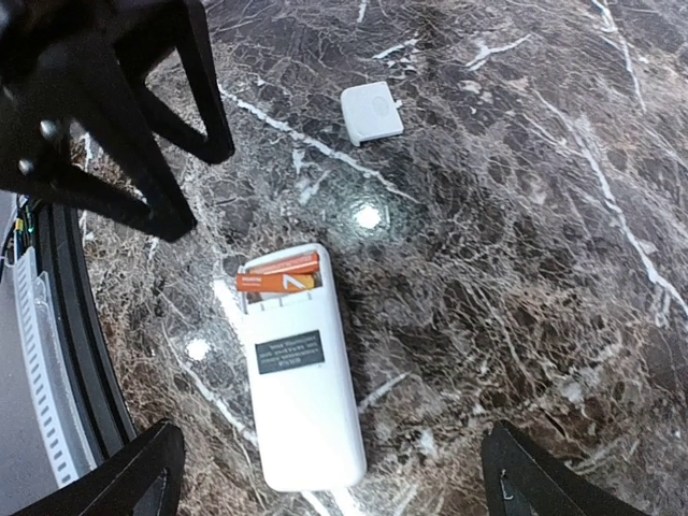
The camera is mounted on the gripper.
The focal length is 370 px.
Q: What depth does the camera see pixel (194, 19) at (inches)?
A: Somewhere near 4.9 in.
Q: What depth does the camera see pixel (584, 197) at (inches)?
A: Somewhere near 7.1 in.
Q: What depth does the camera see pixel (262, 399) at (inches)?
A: Somewhere near 7.1 in.
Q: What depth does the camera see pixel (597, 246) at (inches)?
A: Somewhere near 6.7 in.
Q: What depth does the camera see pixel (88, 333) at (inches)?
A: Somewhere near 10.0 in.
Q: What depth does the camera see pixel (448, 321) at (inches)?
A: Somewhere near 7.3 in.
